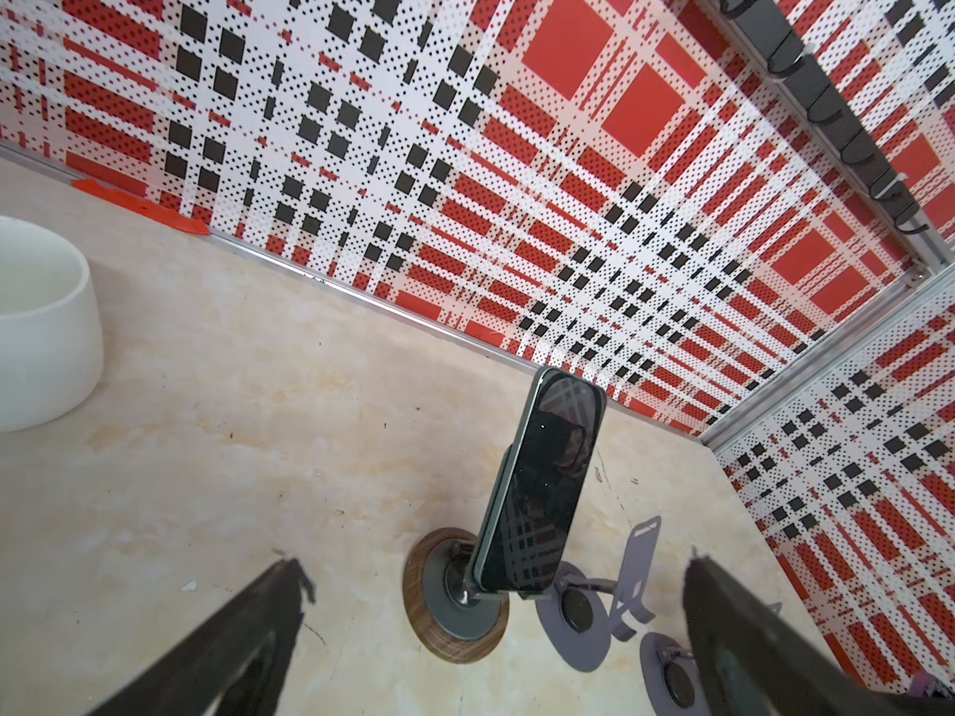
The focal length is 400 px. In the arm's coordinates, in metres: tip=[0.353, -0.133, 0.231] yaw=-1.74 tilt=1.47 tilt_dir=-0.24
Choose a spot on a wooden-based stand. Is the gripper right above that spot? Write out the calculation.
Wooden-based stand: at (444, 625)
Where the gripper would land: below the picture
Error right in the picture ≈ 0.088 m
Error up in the picture ≈ 0.088 m
Picture right, in the arm's axes = (cos(yaw), sin(yaw)) = (cos(-1.74), sin(-1.74)) = (-0.168, -0.986)
Picture up, in the arm's axes = (-sin(yaw), cos(yaw)) = (0.986, -0.168)
Move = error right × picture right + error up × picture up = 0.088 × (-0.168, -0.986) + 0.088 × (0.986, -0.168) = (0.072, -0.102) m
Goal = tip + move = (0.353, -0.133) + (0.072, -0.102) = (0.425, -0.235) m
Length of the move = √(0.072² + (-0.102)²) = 0.125 m
Lined up (within 0.02 m)? 0.125 ≥ 0.02, so no
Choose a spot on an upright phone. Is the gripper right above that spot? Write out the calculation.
Upright phone: at (537, 490)
Where the gripper would land: below the picture
Error right in the picture ≈ 0.098 m
Error up in the picture ≈ 0.129 m
Picture right, in the arm's axes = (cos(yaw), sin(yaw)) = (cos(-1.74), sin(-1.74)) = (-0.168, -0.986)
Picture up, in the arm's axes = (-sin(yaw), cos(yaw)) = (0.986, -0.168)
Move = error right × picture right + error up × picture up = 0.098 × (-0.168, -0.986) + 0.129 × (0.986, -0.168) = (0.111, -0.118) m
Goal = tip + move = (0.353, -0.133) + (0.111, -0.118) = (0.464, -0.251) m
Length of the move = √(0.111² + (-0.118)²) = 0.162 m
Lined up (within 0.02 m)? 0.162 ≥ 0.02, so no
